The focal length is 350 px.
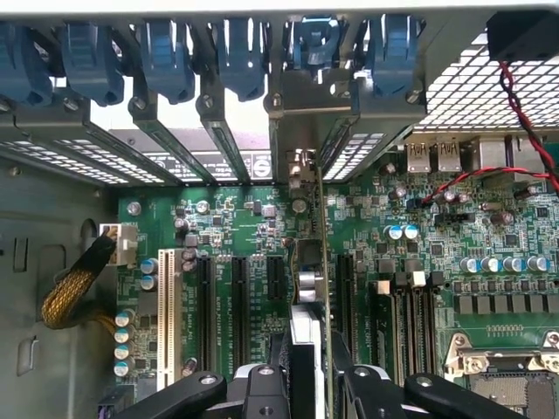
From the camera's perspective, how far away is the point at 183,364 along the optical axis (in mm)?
199

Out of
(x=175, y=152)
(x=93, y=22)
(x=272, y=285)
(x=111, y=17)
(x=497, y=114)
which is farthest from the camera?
(x=272, y=285)

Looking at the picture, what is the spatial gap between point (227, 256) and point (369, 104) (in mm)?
133

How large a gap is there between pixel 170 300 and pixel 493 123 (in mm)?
194

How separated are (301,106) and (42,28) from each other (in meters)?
0.07

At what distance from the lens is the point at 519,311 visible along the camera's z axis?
7.82 inches

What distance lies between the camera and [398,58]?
0.292 ft

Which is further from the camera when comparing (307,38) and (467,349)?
(467,349)

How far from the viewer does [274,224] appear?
0.684 ft

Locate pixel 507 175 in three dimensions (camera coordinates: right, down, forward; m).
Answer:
(0.124, -0.021, 0.185)

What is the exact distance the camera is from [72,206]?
177 mm

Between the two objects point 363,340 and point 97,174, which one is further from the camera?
point 363,340

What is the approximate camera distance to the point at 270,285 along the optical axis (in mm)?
199

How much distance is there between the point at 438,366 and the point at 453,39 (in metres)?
0.18

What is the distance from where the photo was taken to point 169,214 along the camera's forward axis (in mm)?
209

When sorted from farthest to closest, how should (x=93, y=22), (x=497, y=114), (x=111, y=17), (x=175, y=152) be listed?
(x=497, y=114) > (x=175, y=152) > (x=93, y=22) > (x=111, y=17)

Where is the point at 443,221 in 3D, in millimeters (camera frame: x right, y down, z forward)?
(100, 5, 207)

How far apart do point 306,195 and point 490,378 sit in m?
0.15

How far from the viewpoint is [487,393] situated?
0.648 ft

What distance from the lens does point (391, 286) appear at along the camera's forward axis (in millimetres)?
192

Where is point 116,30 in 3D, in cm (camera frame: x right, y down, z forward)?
(-4.3, -4.9, 9.0)

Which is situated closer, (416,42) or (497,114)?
(416,42)

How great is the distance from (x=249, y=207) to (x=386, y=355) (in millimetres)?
118
